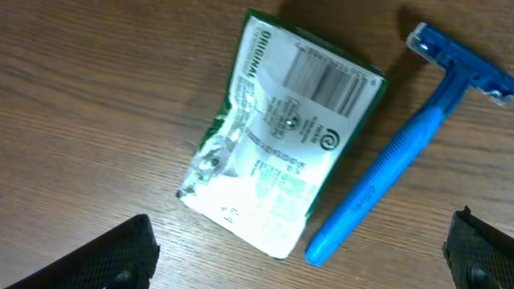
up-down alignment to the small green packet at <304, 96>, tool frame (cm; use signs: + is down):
-3
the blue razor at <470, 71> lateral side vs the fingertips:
right
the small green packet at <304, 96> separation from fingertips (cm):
4
